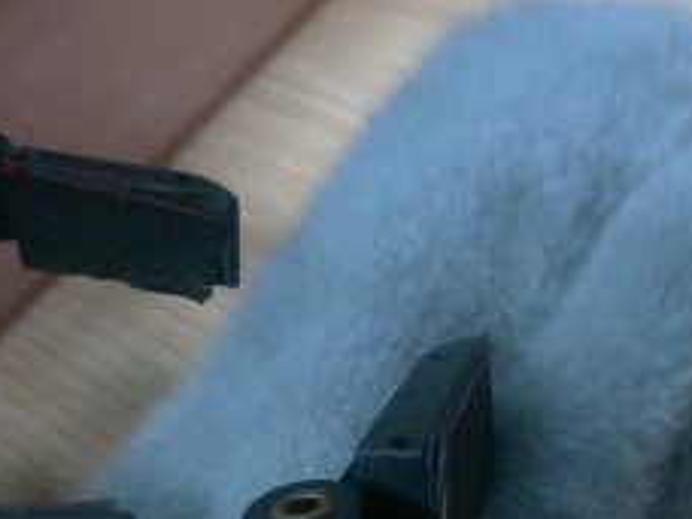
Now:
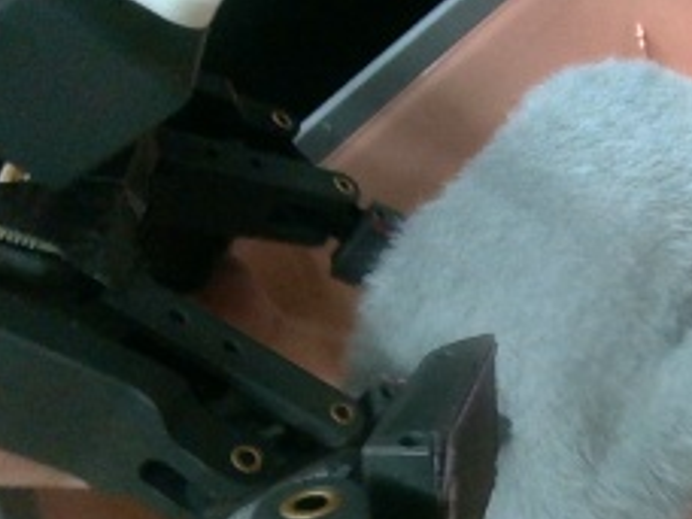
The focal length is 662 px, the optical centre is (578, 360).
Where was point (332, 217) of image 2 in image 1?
moved
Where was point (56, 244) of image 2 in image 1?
moved
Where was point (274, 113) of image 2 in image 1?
moved
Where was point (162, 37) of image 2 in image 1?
moved
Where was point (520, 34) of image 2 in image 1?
out of view
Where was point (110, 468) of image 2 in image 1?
moved
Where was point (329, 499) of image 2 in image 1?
on the gripper
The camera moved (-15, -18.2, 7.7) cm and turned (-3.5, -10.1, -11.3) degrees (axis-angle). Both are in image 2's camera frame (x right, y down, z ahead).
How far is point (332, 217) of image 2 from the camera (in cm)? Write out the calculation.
Same point in image 1: it moved, so can't triangulate
Depth by eye ≈ 17.0 cm
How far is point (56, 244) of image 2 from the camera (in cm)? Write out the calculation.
Same point in image 1: it moved, so can't triangulate
Depth by eye ≈ 10.6 cm
